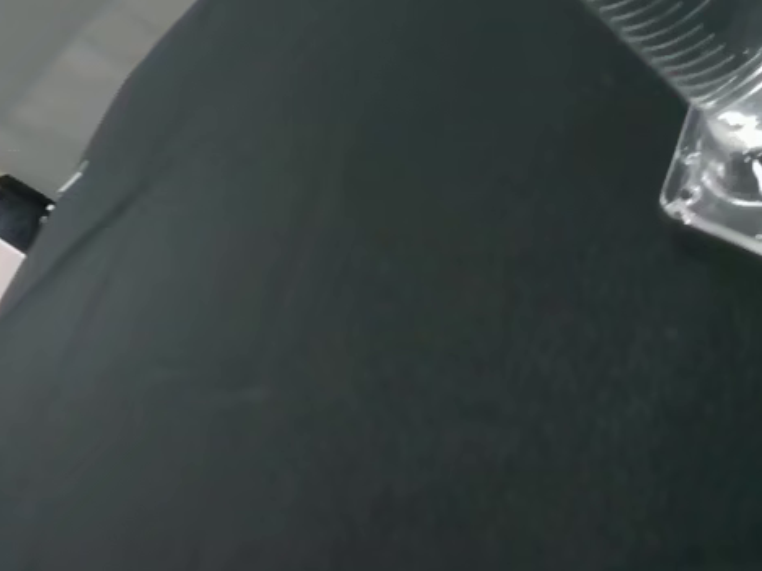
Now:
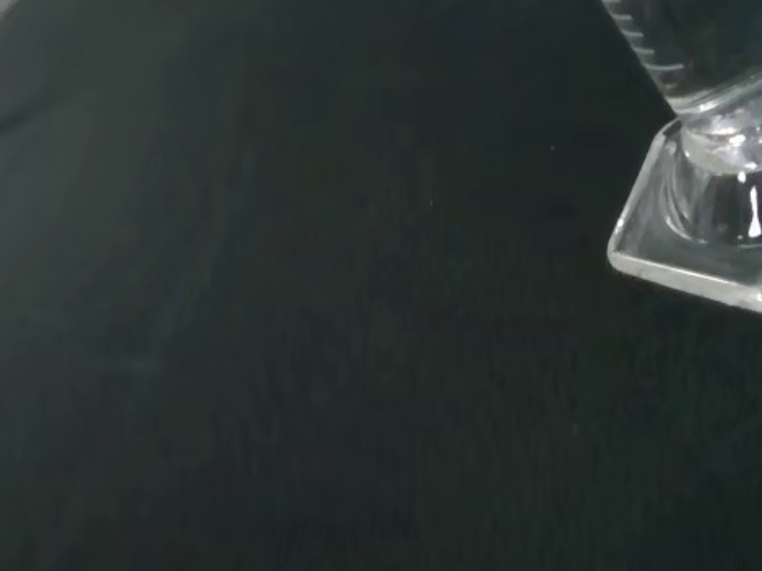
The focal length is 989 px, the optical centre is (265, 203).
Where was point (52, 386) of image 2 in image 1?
[183, 437]
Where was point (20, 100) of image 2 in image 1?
[125, 190]
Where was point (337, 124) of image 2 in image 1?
[407, 123]
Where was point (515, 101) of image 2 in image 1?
[573, 50]
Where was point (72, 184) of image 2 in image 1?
[178, 251]
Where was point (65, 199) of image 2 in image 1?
[174, 265]
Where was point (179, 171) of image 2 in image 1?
[270, 210]
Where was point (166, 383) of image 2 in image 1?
[284, 406]
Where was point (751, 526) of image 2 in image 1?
out of view
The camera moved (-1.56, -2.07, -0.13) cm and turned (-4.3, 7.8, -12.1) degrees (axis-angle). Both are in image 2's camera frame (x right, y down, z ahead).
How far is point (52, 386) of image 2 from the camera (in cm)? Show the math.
Match in image 1: (183, 437)
Lens distortion: small
With the camera's turn undone = (183, 437) rotated by (4.3, -7.8, 12.1) degrees = (8, 328)
Disparity in y = 328 - 386 = -58 px
Pixels from centre = 328 - 203 = 125 px
Depth = (focal length * move down - pixels from centre * move ahead) / disparity = (989 * (-2.07) - 125 * (-0.13)) / (-58) = (-2047.23 - (-16.25)) / (-58) = -2030.98 / (-58) = 35.0 cm
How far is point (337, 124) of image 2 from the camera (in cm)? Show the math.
Match in image 1: (407, 123)
Lens distortion: small
With the camera's turn undone = (407, 123) rotated by (4.3, -7.8, 12.1) degrees = (294, 67)
Disparity in y = 67 - 124 = -57 px
Pixels from centre = 67 - 203 = -136 px
Depth = (focal length * move down - pixels from centre * move ahead) / disparity = (989 * (-2.07) - (-136) * (-0.13)) / (-57) = (-2047.23 - 17.68) / (-57) = -2064.91 / (-57) = 36.2 cm
